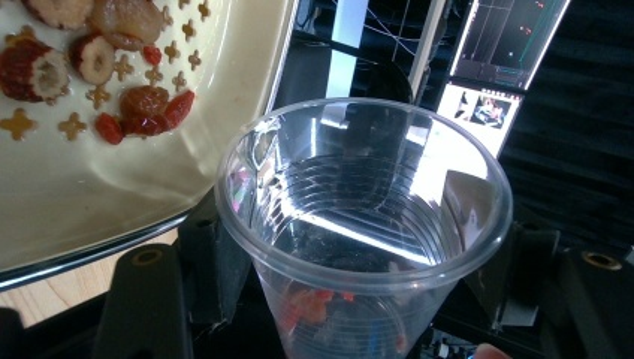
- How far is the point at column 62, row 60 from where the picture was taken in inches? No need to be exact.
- Its depth is about 3 inches.
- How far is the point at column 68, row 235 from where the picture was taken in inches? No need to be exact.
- Its depth is about 3 inches.
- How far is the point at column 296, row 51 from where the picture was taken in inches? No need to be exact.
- Its depth is about 34 inches.
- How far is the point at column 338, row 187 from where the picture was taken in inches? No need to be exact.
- Its depth is about 5 inches.
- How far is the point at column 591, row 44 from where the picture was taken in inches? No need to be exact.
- Its depth is about 60 inches.
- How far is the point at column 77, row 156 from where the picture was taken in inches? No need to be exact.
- Its depth is about 4 inches.
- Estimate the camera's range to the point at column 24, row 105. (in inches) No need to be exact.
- 3 inches.
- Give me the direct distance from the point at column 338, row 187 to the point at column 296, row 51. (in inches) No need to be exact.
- About 31 inches, straight-line.
